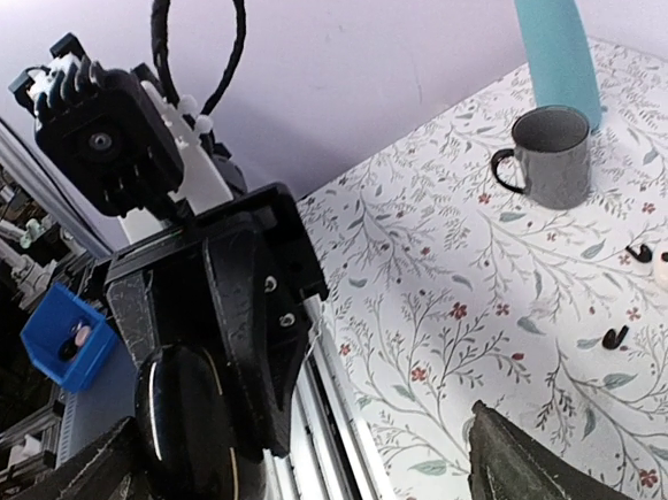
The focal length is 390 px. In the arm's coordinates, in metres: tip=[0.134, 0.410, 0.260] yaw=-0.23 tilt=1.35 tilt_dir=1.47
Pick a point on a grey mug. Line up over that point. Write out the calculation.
Grey mug: at (550, 135)
Where the gripper would land: below the image
Offset right in the image ≈ 0.222 m
Offset up in the image ≈ 0.327 m
Image right, in the arm's axes = (cos(yaw), sin(yaw)) = (cos(-0.23), sin(-0.23)) = (0.974, -0.228)
Image up, in the arm's axes = (-sin(yaw), cos(yaw)) = (0.228, 0.974)
Move = offset right × image right + offset up × image up = 0.222 × (0.974, -0.228) + 0.327 × (0.228, 0.974) = (0.291, 0.268) m
Target = tip + move = (0.134, 0.410) + (0.291, 0.268) = (0.425, 0.678) m
Length of the move = √(0.291² + 0.268²) = 0.396 m
Already lined up (within 0.02 m)? 0.396 ≥ 0.02, so no
